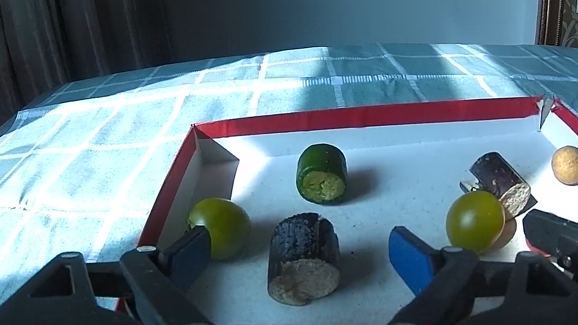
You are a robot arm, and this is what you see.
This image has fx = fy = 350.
### A hand sweeping in sideways from the left side of the frame would come level with which one first, the tan ball or the green cut cylinder @ (322, 172)?
the green cut cylinder

### Suppose the tan ball stays put and the dark cut cylinder @ (304, 257) gets nudged toward it. Seen from the camera, does the dark cut cylinder @ (304, 257) slide right or left?
right

### Reading the image from its right edge, does the green tomato @ (220, 226) come later than the green cut cylinder @ (322, 172)?
yes

